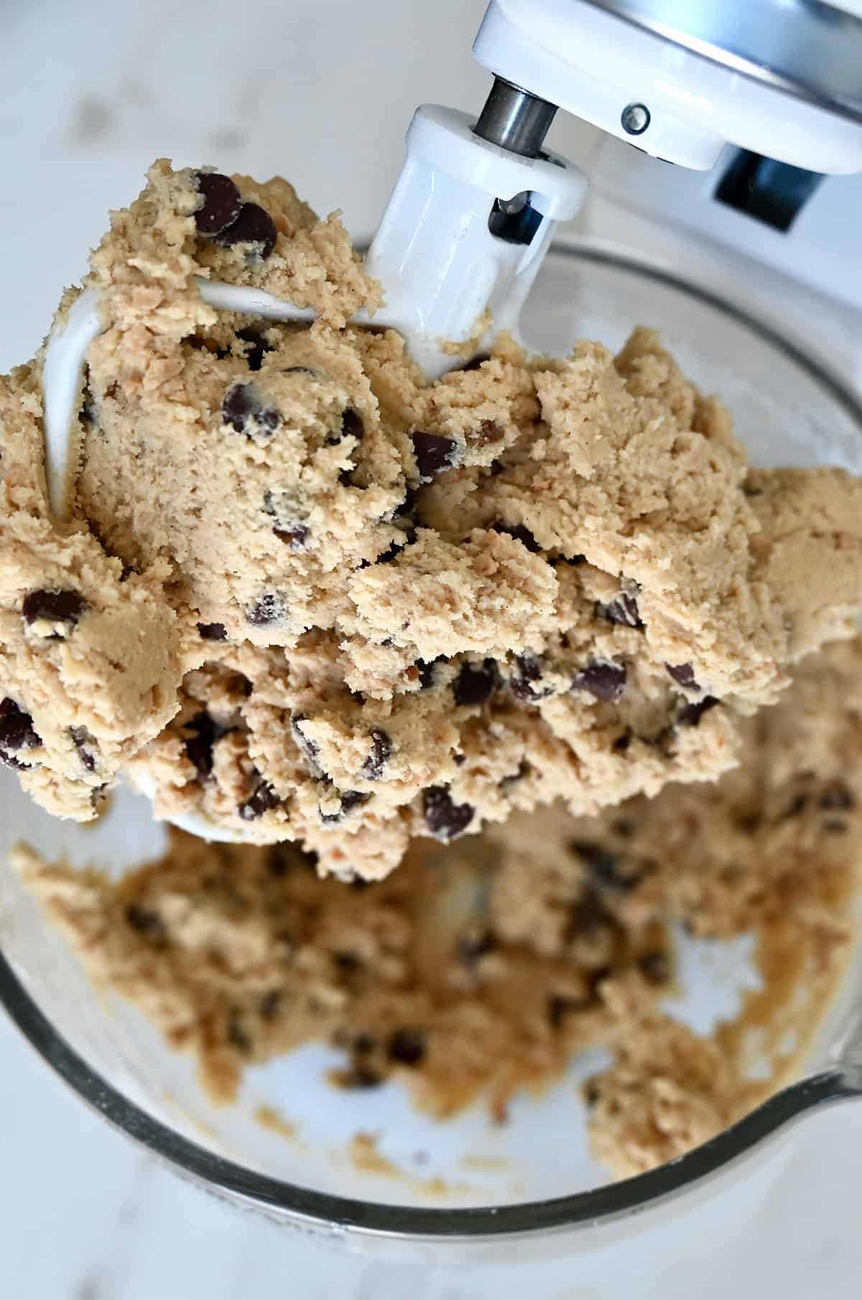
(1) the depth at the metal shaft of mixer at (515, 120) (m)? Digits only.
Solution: 0.286
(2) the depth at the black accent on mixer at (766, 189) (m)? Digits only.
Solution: 0.367
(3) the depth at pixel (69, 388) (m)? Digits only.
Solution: 0.289
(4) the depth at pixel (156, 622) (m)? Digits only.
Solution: 0.291
